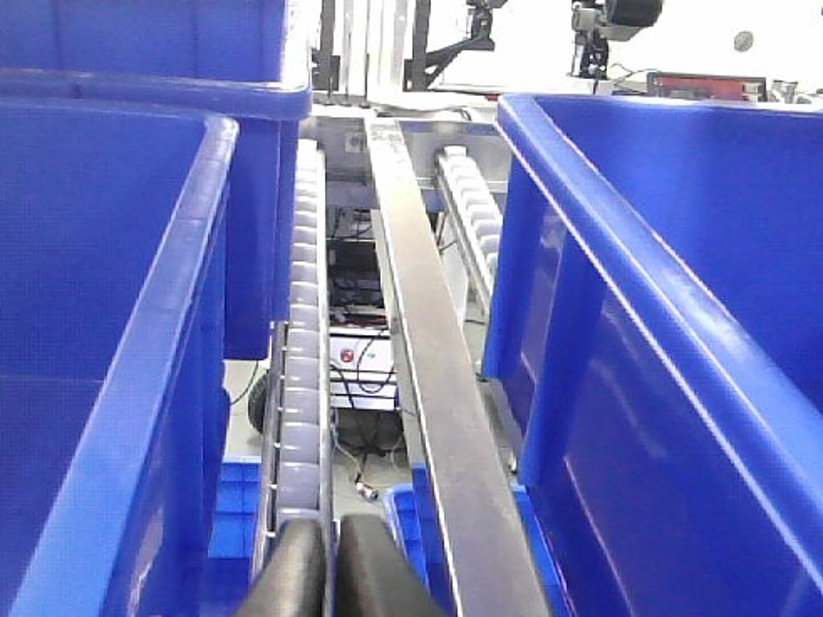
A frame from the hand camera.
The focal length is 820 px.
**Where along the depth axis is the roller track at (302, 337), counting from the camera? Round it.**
56 centimetres

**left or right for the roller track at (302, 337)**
left

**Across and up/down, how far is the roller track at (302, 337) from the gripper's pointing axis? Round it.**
left 2 centimetres, down 12 centimetres

